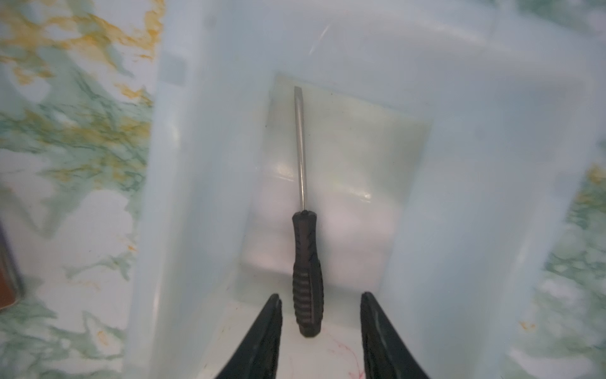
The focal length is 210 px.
With the gripper as reference, the white bin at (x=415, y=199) sits to the right.
In the tool frame, the up-or-down offset from the tool line to the white bin is 18 mm up.
The distance between the lens and the screwdriver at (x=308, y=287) is 130 mm.
In the pointing direction, the distance still to close between the jaws and the white bin is 56 mm.
Seen from the wrist camera, the screwdriver is offset from the fingertips by 3 mm left.
